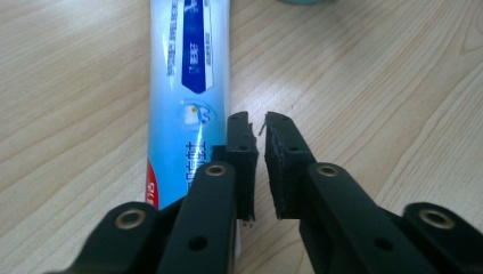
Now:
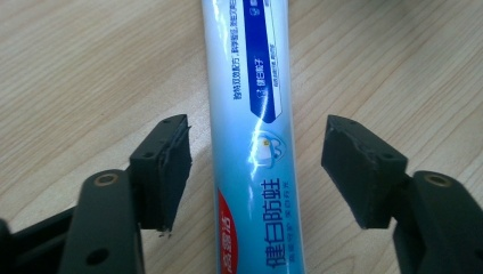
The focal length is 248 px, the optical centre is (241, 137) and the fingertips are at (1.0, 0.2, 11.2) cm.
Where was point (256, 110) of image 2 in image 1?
[188, 83]
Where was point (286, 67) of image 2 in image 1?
[222, 52]
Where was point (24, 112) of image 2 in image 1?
out of view
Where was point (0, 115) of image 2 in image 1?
out of view
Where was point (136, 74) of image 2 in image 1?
[86, 71]
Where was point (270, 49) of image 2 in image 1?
[205, 36]
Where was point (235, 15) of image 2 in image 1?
[176, 12]
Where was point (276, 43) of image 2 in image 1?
[212, 32]
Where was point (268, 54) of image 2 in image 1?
[203, 40]
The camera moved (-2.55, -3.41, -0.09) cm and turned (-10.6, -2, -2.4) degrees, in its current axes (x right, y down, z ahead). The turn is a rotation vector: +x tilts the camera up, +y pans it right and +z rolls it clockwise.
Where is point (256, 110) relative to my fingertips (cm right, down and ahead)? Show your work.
In image 1: (188, 83)
Lens distortion: small
With the camera's turn undone = (188, 83) rotated by (10.6, 2, 2.4) degrees = (197, 31)
Shift in y = 31 - 110 = -79 px
Pixels from centre = 31 - 137 = -106 px
Depth = (focal length * move down - pixels from centre * move ahead) / shift = (248 * (-3.41) - (-106) * (-0.09)) / (-79) = (-845.68 - 9.54) / (-79) = -855.22 / (-79) = 10.8 cm
Right of the camera = (x - centre x) * depth / focal length = (256 - 241) * 10.8 / 248 = 0.7 cm
Down from the camera = (y - centre y) * depth / focal length = (110 - 137) * 10.8 / 248 = -1.2 cm
Offset = (right, down, depth) - fingertips = (0.7, -1.2, 10.8) - (1.0, 0.2, 11.2) = (-0.3, -1.4, -0.4) cm
Between the fingers? maybe
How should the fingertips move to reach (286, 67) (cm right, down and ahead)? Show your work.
In image 1: (222, 52)
Lens distortion: small
With the camera's turn undone = (222, 52) rotated by (10.6, 2, 2.4) degrees = (234, -4)
Shift in y = -4 - 67 = -71 px
Pixels from centre = -4 - 137 = -141 px
Depth = (focal length * move down - pixels from centre * move ahead) / shift = (248 * (-3.41) - (-141) * (-0.09)) / (-71) = (-845.68 - 12.69) / (-71) = -858.37 / (-71) = 12.1 cm
Right of the camera = (x - centre x) * depth / focal length = (286 - 241) * 12.1 / 248 = 2.2 cm
Down from the camera = (y - centre y) * depth / focal length = (67 - 137) * 12.1 / 248 = -3.4 cm
Offset = (right, down, depth) - fingertips = (2.2, -3.4, 12.1) - (1.0, 0.2, 11.2) = (1.2, -3.6, 0.9) cm
Between the fingers? no
